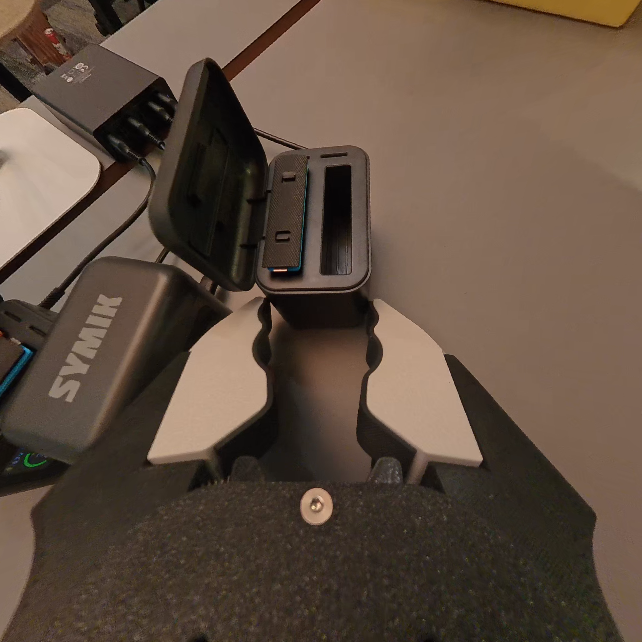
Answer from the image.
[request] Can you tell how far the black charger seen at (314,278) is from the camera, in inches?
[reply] Roughly 4.2in from the viewpoint.
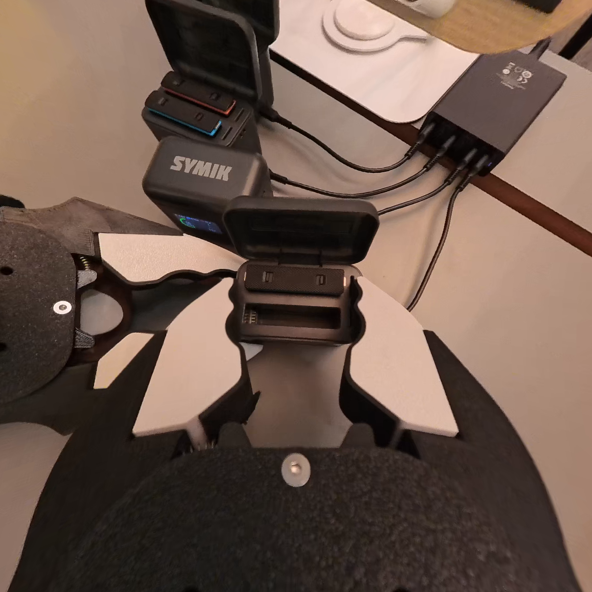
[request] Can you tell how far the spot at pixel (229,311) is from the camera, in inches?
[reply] Roughly 3.9in from the viewpoint.
